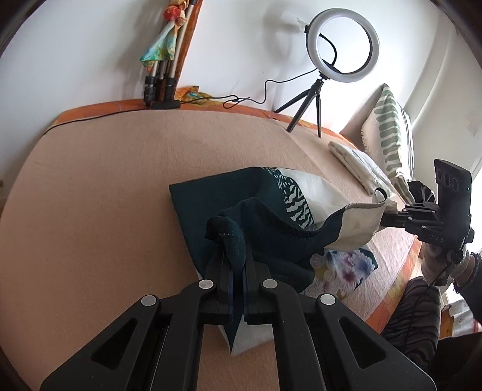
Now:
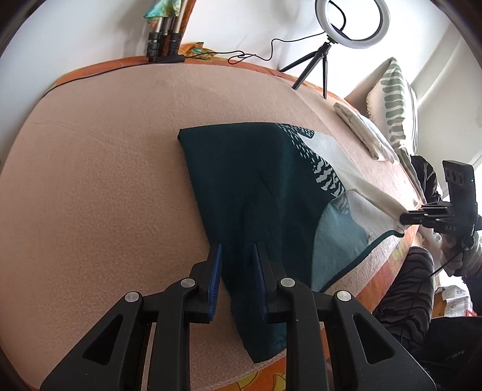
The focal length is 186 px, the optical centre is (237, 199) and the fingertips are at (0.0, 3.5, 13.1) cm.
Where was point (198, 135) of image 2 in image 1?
[187, 189]
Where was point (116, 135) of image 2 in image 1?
[111, 190]
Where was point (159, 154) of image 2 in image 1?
[151, 213]
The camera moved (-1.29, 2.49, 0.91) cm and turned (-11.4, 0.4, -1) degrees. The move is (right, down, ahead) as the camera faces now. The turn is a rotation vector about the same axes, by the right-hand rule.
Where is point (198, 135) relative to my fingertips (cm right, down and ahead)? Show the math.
Same point in image 1: (187, 189)
Lens distortion: too large to triangulate
Depth by eye ≈ 18.6 cm
Right of the camera ≈ -4.1 cm
Down from the camera ≈ -6.7 cm
From the fingertips = (right, down, depth) − fingertips = (-4.1, -6.7, 18.6) − (0.0, 3.5, 13.1) = (-4.1, -10.2, 5.5) cm
Between the fingers? no
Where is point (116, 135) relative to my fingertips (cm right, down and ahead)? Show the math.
Same point in image 1: (111, 190)
Lens distortion: too large to triangulate
Depth by eye ≈ 17.4 cm
Right of the camera ≈ -14.1 cm
Down from the camera ≈ -7.5 cm
From the fingertips = (right, down, depth) − fingertips = (-14.1, -7.5, 17.4) − (0.0, 3.5, 13.1) = (-14.1, -11.0, 4.3) cm
Between the fingers? no
